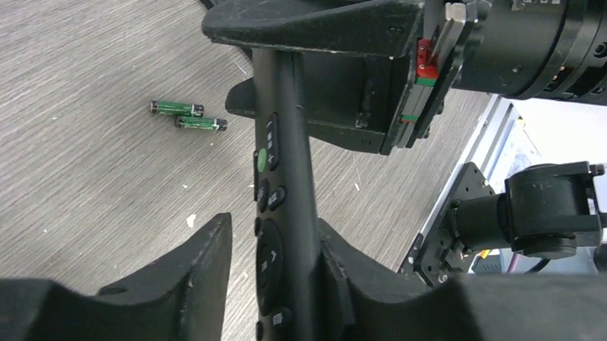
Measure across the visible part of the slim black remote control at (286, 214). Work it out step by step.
Real size: about 2.0 cm
Endpoints: (256, 217), (316, 213)
Apparent size = sqrt((316 - 256)^2 + (217 - 213)^2) = 60 px
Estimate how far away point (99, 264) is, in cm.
24.4
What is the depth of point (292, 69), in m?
0.14
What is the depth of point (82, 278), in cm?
23.7
